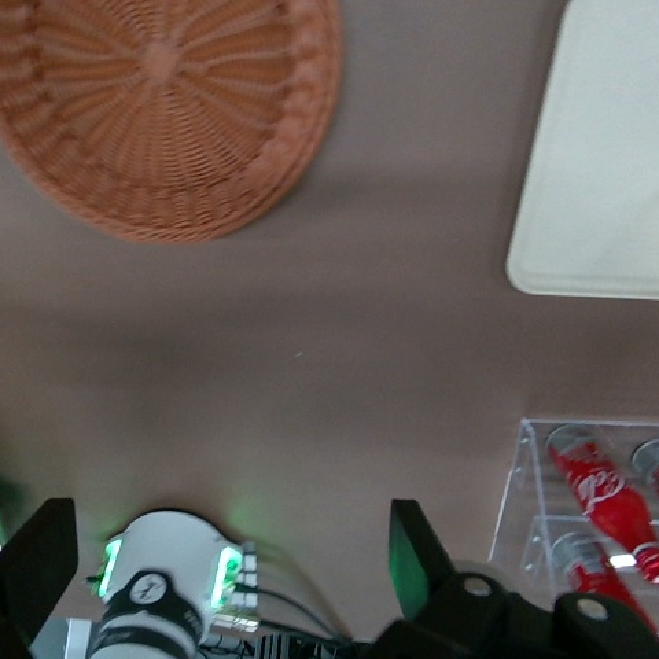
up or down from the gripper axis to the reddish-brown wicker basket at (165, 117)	up
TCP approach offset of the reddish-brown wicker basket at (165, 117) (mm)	338
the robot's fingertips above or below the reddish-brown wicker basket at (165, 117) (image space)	below
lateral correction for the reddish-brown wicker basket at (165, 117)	left
